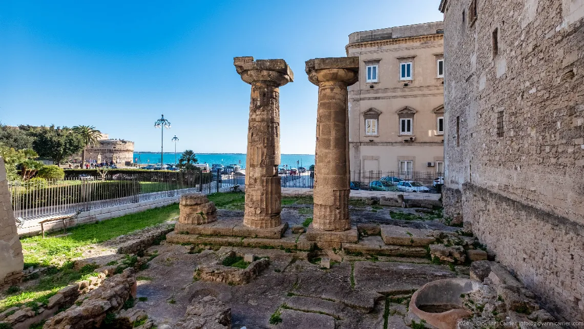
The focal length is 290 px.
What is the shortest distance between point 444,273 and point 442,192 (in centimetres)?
738

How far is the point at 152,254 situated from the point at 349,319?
587 cm

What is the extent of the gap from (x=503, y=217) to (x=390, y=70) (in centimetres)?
1778

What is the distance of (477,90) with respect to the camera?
8.60 m

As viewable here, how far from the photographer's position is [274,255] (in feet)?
25.2

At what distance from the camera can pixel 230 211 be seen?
13664 mm

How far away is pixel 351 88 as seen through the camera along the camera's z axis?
22.8 m

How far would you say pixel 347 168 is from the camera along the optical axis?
848cm

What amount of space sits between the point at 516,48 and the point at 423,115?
1604 centimetres

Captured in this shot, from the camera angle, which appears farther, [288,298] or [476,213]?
[476,213]

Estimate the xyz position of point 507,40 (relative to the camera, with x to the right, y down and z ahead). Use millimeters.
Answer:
(4888, -2808, 6469)

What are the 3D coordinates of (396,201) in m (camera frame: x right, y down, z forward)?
(5.75, 2.01, 15.65)

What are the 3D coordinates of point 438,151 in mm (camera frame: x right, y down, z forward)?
(10716, -954, 20812)

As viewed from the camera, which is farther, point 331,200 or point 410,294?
point 331,200

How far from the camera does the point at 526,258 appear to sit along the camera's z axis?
17.9ft

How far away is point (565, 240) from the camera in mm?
4328

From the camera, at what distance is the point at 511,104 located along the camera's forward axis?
6.29 metres

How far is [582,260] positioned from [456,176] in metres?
7.72

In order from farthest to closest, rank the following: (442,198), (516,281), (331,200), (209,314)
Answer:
(442,198) > (331,200) > (516,281) > (209,314)

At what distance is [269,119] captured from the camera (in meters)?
8.82

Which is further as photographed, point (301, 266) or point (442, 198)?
point (442, 198)

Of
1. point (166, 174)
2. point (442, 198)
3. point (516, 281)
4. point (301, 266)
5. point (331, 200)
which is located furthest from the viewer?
point (166, 174)

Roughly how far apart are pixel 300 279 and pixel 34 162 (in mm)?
18322
